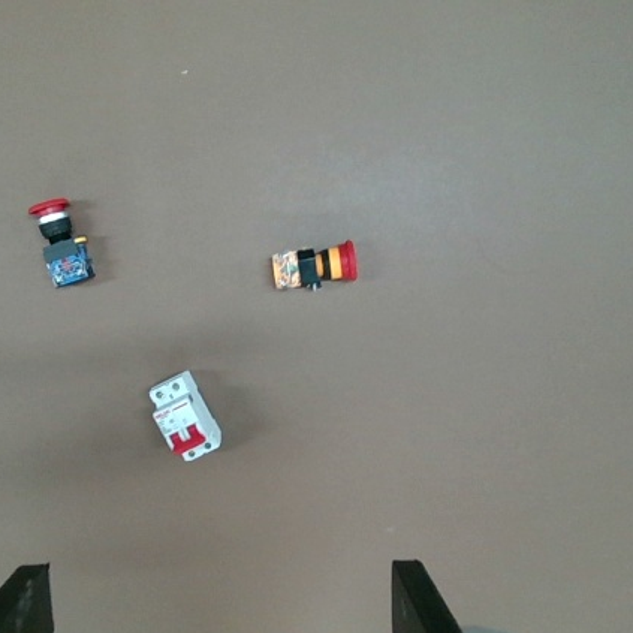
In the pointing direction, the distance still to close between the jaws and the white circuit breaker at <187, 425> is 0.357 meters.
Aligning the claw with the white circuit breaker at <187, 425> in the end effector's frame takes 0.050 meters left and 0.040 meters down.
